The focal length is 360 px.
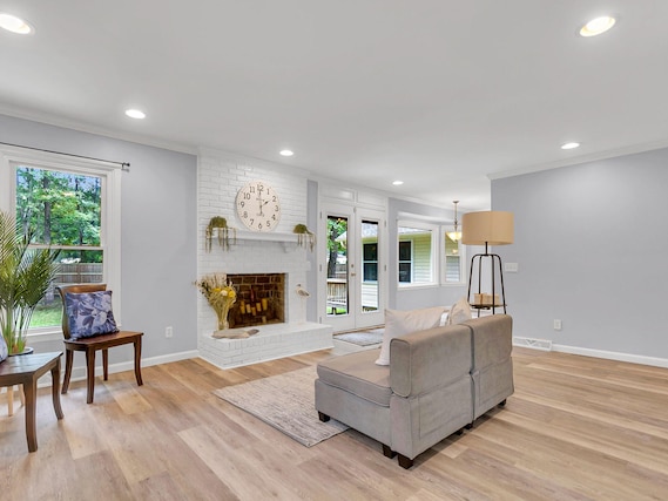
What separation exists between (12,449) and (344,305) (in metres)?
4.54

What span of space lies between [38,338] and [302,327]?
9.24 ft

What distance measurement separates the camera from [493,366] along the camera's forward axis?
9.16 ft

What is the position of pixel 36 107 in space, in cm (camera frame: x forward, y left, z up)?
(309, 266, 128)

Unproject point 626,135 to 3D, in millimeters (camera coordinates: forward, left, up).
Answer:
(3973, -3126, 1233)

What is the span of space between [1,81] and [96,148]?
970mm

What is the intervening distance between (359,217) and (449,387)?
425cm

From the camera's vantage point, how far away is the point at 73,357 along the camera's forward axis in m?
3.17

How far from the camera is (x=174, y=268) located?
4088 millimetres

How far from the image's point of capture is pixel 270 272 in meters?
4.96

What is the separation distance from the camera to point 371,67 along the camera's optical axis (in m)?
2.55

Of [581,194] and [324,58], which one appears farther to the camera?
[581,194]

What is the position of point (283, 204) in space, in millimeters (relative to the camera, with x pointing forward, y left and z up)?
(5091, 730, 654)

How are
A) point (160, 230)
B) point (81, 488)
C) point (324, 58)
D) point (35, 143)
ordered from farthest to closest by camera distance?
point (160, 230) → point (35, 143) → point (324, 58) → point (81, 488)

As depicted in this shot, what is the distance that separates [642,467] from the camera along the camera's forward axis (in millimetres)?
2118

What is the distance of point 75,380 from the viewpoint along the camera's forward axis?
339cm

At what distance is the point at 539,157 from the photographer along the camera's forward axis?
4.75 metres

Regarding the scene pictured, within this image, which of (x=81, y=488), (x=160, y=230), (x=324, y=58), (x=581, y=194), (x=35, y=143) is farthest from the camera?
(x=581, y=194)

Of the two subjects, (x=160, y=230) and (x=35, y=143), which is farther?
(x=160, y=230)

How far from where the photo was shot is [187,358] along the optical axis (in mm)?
4164

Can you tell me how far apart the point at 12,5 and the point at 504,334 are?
385 cm

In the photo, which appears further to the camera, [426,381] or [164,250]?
[164,250]

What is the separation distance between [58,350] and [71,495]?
207 cm
